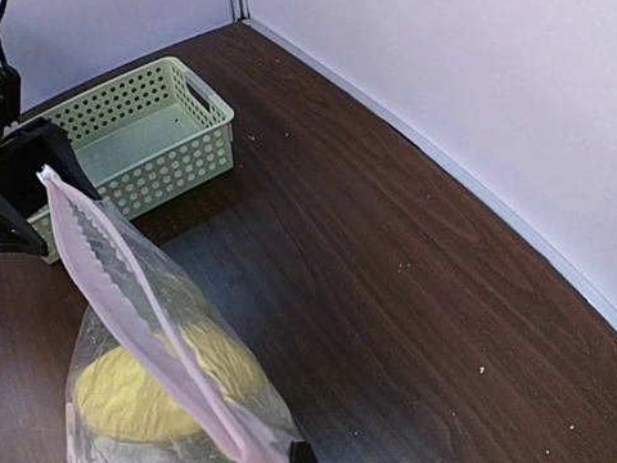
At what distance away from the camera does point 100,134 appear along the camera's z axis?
0.596 meters

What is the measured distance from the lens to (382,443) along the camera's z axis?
348 millimetres

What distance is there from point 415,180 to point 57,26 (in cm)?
69.0

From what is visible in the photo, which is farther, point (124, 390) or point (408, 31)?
point (408, 31)

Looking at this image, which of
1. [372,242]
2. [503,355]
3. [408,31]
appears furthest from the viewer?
[408,31]

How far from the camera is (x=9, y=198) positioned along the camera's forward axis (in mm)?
292

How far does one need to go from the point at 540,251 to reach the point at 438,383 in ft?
0.739

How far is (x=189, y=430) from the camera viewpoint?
0.201 m

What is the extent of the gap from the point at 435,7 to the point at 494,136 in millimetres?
175

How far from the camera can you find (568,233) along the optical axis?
456mm

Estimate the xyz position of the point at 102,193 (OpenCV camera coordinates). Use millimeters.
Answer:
(-225, -42, 439)

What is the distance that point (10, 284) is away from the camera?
0.444m

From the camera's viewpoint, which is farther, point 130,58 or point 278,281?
point 130,58

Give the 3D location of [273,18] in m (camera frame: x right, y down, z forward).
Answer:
(-0.066, -0.426, 0.802)

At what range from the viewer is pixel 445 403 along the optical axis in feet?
1.206

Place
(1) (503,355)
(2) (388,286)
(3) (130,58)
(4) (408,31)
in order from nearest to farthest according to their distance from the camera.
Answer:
(1) (503,355) → (2) (388,286) → (4) (408,31) → (3) (130,58)

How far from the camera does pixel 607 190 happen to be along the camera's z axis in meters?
0.386

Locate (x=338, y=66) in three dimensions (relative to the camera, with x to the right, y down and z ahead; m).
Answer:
(0.053, -0.276, 0.697)

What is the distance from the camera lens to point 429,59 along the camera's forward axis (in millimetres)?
526

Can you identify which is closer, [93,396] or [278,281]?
[93,396]

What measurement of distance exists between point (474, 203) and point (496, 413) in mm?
255

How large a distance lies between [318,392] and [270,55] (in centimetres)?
58.4

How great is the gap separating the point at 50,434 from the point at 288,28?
75.9 centimetres
